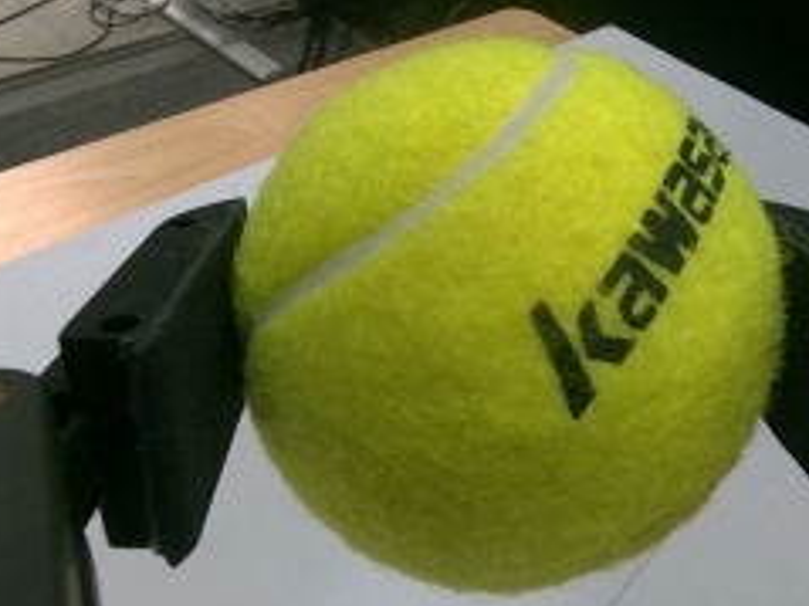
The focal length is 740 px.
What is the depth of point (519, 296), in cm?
7.4
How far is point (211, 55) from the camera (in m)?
1.93
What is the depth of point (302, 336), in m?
0.08
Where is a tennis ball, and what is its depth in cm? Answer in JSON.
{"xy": [509, 272], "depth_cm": 7.4}
